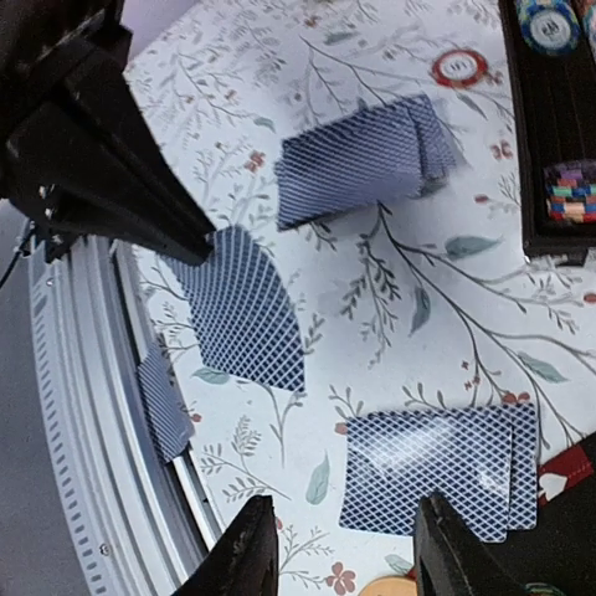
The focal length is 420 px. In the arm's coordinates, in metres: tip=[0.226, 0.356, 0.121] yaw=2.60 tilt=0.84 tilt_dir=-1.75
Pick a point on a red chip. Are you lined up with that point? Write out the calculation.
Red chip: pixel (457, 68)
Where the gripper would land if it went straight down: (431, 470)
Offset right in the picture ≈ 0.047 m
Offset up in the picture ≈ 0.250 m
Picture right, in the arm's axes = (cos(yaw), sin(yaw)) = (cos(2.60), sin(2.60)) = (-0.857, 0.516)
Picture up, in the arm's axes = (-sin(yaw), cos(yaw)) = (-0.516, -0.857)
Move = offset right × picture right + offset up × picture up = 0.047 × (-0.857, 0.516) + 0.250 × (-0.516, -0.857) = (-0.169, -0.190) m
Goal = tip + move = (0.226, 0.356) + (-0.169, -0.190) = (0.057, 0.166) m
Distance to move = √((-0.169)² + (-0.190)²) = 0.254 m
Lined up (within 0.02 m)? 0.254 ≥ 0.02, so no
